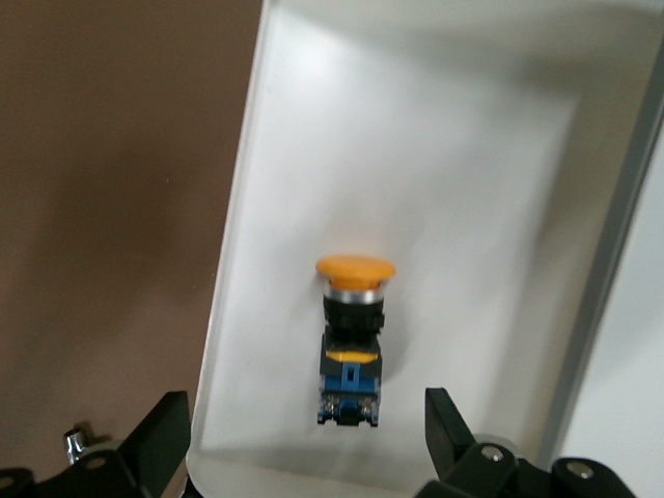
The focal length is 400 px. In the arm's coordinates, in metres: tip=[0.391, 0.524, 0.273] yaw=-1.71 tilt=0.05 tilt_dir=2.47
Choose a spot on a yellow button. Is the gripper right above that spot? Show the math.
Yellow button: pixel (349, 272)
Spot straight below the gripper: (316, 340)
Error right in the picture ≈ 0.018 m
Error up in the picture ≈ 0.044 m
Picture right, in the arm's axes = (cos(yaw), sin(yaw)) = (cos(-1.71), sin(-1.71)) = (-0.139, -0.990)
Picture up, in the arm's axes = (-sin(yaw), cos(yaw)) = (0.990, -0.139)
Move = error right * picture right + error up * picture up = 0.018 * (-0.139, -0.990) + 0.044 * (0.990, -0.139) = (0.041, -0.024) m
New position = tip + move = (0.391, 0.524) + (0.041, -0.024) = (0.432, 0.500) m
Distance to move = sqrt(0.041^2 + (-0.024)^2) = 0.048 m
Lined up (within 0.02 m)? 0.048 >= 0.02, so no
